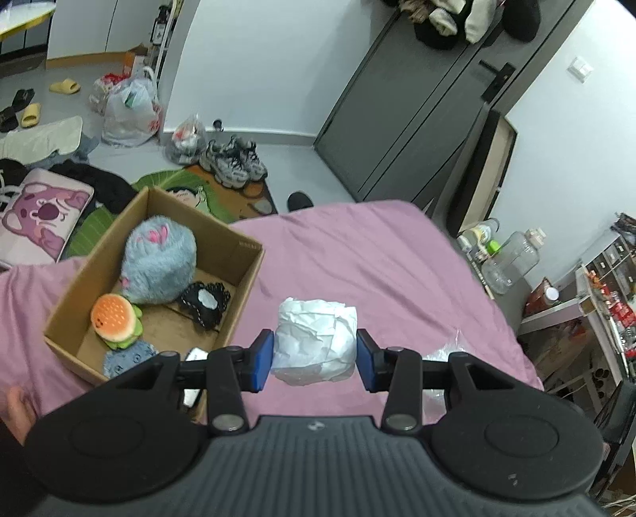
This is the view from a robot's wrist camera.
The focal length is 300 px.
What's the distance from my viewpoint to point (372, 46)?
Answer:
1172 mm.
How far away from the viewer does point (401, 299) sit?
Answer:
481 mm.
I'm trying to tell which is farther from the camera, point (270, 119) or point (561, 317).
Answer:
Point (270, 119).
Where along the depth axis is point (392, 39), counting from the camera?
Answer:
1093 mm.
